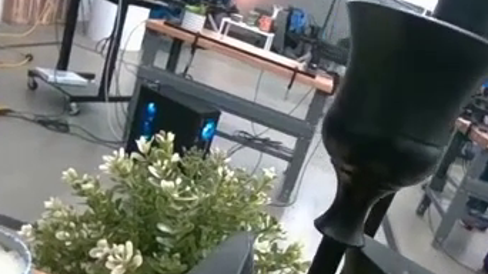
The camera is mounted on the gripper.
forward distance from the gripper tips along the tool axis to the plant at pixel <122, 241> = 5.3 in
Up/down to aim the jaws at the candle holder at pixel <407, 86> (camera frame) = up
the candle holder at pixel <407, 86> lateral displacement from the gripper axis = 0.6 in right
the plant at pixel <122, 241> left or right of hand = left
